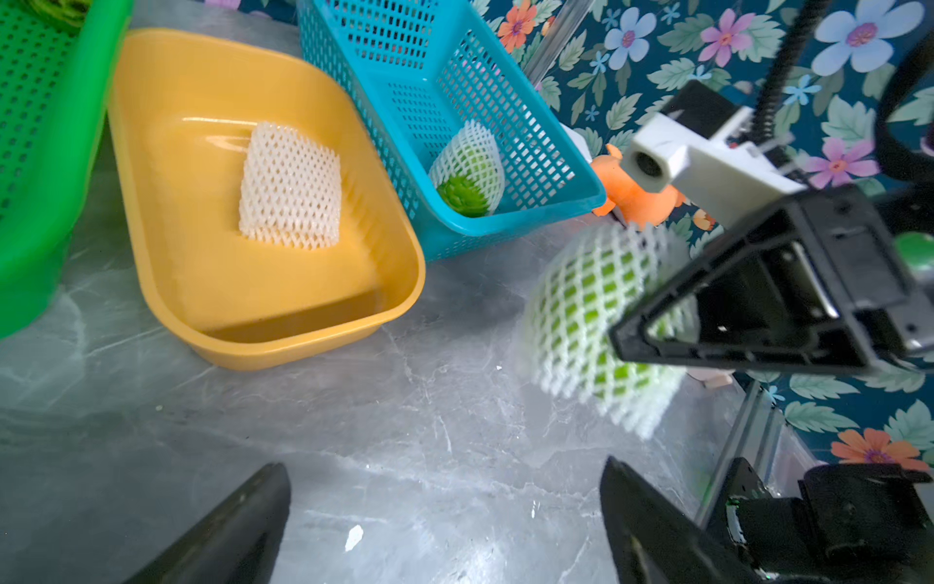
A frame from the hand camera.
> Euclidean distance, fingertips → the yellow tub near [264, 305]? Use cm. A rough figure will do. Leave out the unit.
20
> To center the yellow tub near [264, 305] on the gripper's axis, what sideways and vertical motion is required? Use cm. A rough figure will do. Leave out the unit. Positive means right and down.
[-14, 3]
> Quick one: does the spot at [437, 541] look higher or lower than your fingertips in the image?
lower
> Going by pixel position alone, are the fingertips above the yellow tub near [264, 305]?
no
